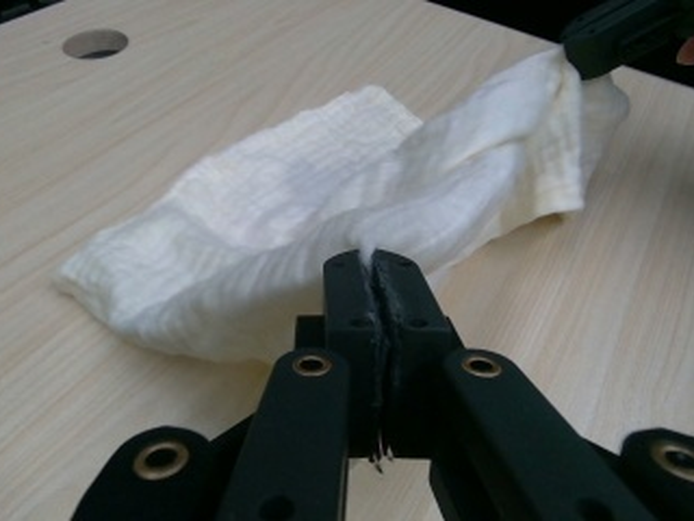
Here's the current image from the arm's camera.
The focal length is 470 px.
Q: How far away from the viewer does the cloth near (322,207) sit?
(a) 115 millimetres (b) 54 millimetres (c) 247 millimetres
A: (c) 247 millimetres
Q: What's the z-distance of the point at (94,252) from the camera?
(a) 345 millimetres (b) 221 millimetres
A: (b) 221 millimetres
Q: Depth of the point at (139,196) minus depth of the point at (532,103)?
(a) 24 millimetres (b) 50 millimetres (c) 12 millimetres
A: (b) 50 millimetres
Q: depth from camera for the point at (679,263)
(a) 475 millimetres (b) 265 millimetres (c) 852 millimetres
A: (b) 265 millimetres
